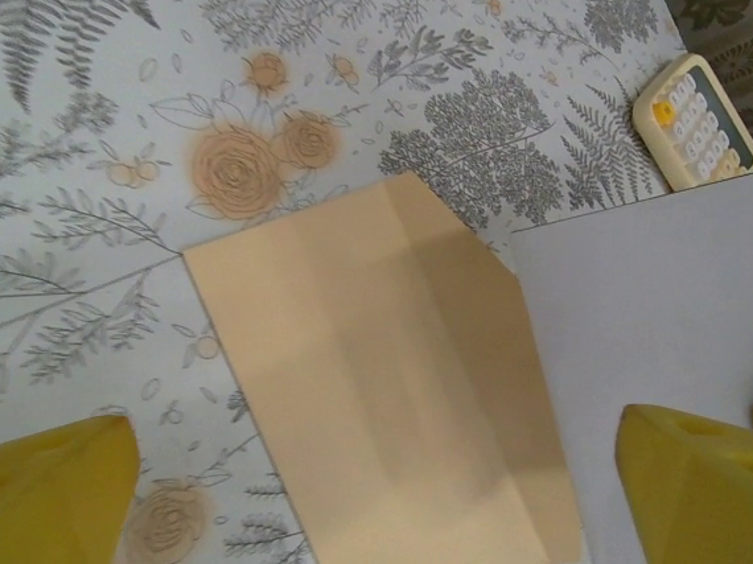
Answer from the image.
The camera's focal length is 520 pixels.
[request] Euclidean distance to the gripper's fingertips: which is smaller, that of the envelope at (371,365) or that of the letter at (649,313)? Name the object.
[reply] The letter
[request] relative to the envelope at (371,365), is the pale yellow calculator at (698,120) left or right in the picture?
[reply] Right
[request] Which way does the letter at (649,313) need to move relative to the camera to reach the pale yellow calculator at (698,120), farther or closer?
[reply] Farther
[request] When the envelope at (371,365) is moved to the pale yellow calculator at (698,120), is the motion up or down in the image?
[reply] Up
